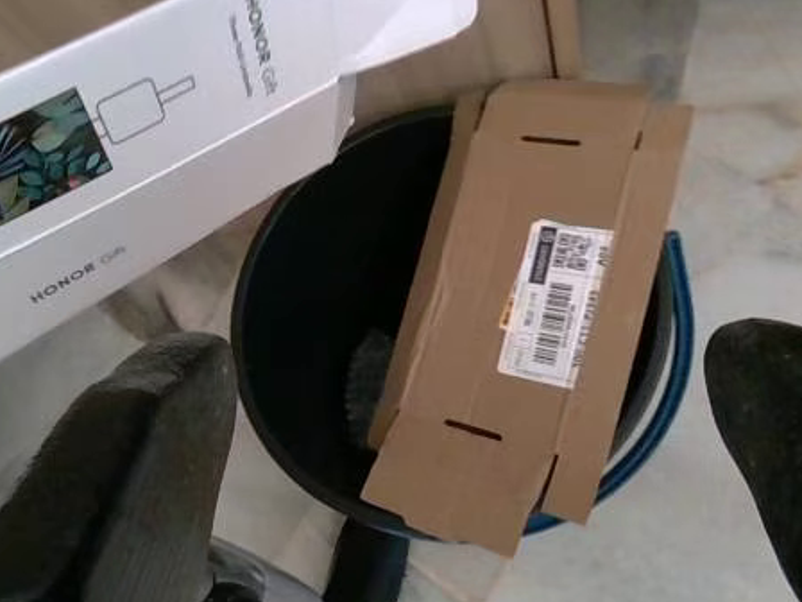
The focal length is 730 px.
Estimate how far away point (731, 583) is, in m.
0.599
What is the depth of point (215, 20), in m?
0.214
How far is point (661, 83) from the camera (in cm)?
73.4
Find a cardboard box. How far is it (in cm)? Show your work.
Pixel: (530, 314)
Opposite edges: (464, 542), (582, 84)
Size in the image = √((582 - 464)² + (542 - 84)²) = 473 px
True size ≈ 27.1 cm
Depth = focal length · true size / size in the image = 730 · 27.1 / 473 = 41.8 cm
